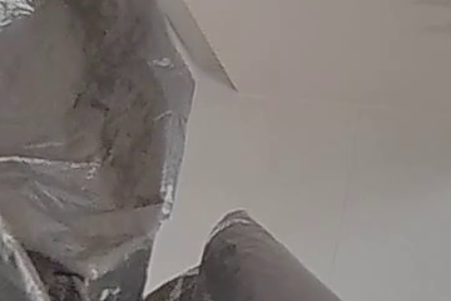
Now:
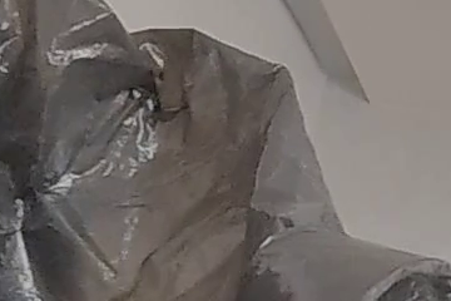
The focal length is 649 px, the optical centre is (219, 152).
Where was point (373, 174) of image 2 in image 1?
[239, 158]
